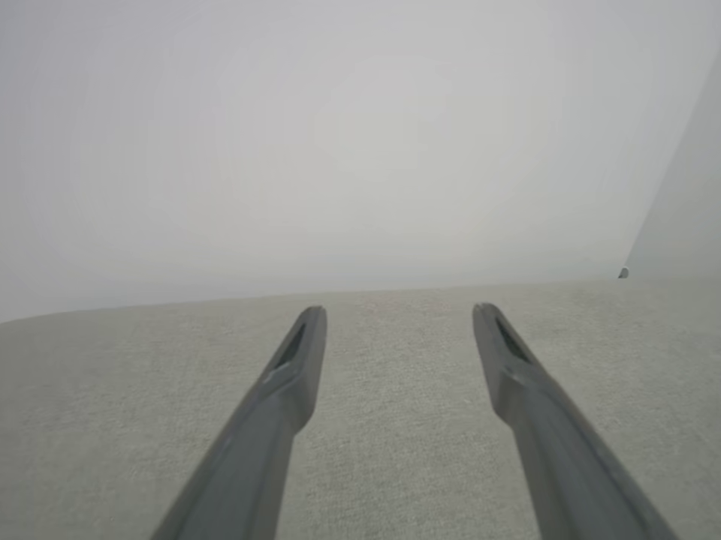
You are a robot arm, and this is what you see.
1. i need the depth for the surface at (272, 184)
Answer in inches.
about 19.7 in
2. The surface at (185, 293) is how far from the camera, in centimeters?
about 54.2 cm
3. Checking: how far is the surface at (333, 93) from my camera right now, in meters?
about 0.459 m
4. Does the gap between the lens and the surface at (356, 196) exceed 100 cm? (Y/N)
N
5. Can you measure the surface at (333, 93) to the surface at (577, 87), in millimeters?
about 368 mm
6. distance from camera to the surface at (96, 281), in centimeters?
about 51.1 cm
